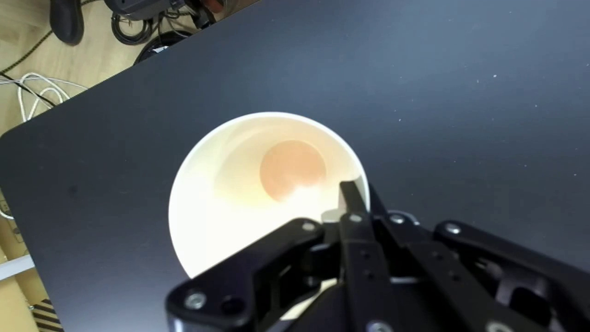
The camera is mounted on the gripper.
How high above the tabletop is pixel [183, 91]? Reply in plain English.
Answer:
Relative to the tabletop, the height of pixel [183, 91] is 0.0 cm.
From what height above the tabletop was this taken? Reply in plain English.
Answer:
The lens's height over the tabletop is 44.4 cm.
